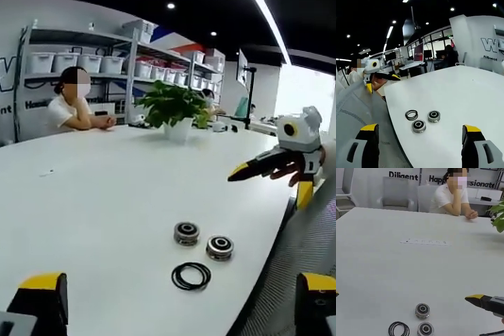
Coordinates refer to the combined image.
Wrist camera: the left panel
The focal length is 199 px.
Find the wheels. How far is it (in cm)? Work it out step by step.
Position in the image: (187, 233)
Opposite edges: (173, 234), (198, 234)
Apparent size = 198 − 173 = 25 px
Real size ≈ 3.9 cm
Distance from the camera = focal length × real size ÷ apparent size = 199 × 3.9 ÷ 25 = 31.0 cm
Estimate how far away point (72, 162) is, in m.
0.589
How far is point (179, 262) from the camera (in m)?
0.277
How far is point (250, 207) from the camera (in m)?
0.451
